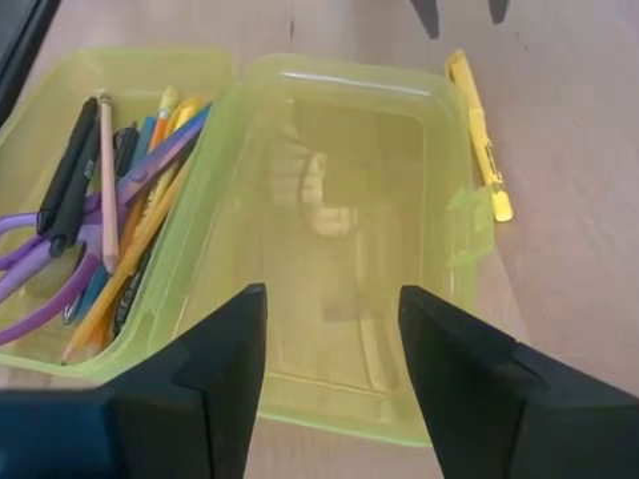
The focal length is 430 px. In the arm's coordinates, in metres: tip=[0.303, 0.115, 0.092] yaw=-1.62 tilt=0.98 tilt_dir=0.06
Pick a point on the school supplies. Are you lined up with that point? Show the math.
School supplies: pixel (96, 200)
Where the gripper would land if it went straight down: (355, 411)
Gap right in the image: about -0.137 m
Gap up in the image: about 0.109 m
Image right, in the arm's axes = (cos(yaw), sin(yaw)) = (cos(-1.62), sin(-1.62)) = (-0.049, -0.999)
Image up, in the arm's axes = (-sin(yaw), cos(yaw)) = (0.999, -0.049)
Move = gap right * image right + gap up * image up = -0.137 * (-0.049, -0.999) + 0.109 * (0.999, -0.049) = (0.116, 0.132) m
Goal = tip + move = (0.303, 0.115) + (0.116, 0.132) = (0.419, 0.247) m
Distance to move = sqrt(0.116^2 + 0.132^2) = 0.176 m
Lined up (within 0.02 m)? 0.176 >= 0.02, so no
